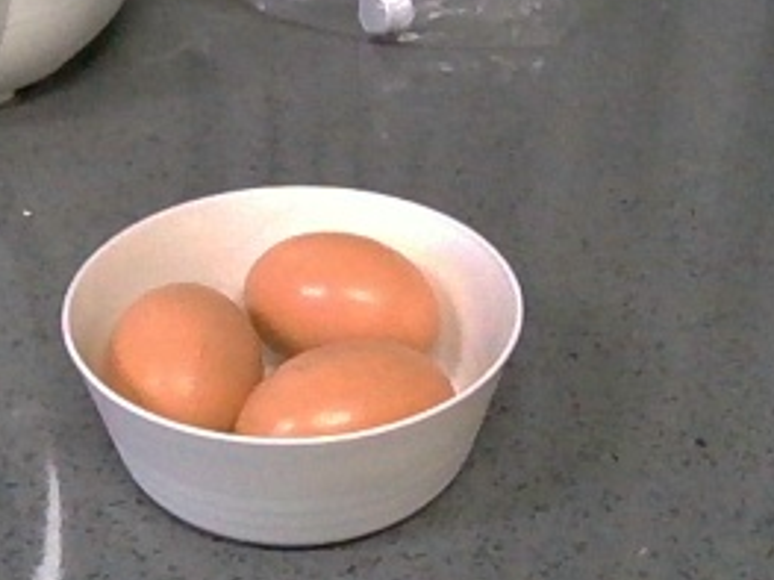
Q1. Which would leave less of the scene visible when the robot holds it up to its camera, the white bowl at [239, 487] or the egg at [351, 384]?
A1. the white bowl

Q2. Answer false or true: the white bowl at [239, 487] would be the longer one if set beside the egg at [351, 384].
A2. true

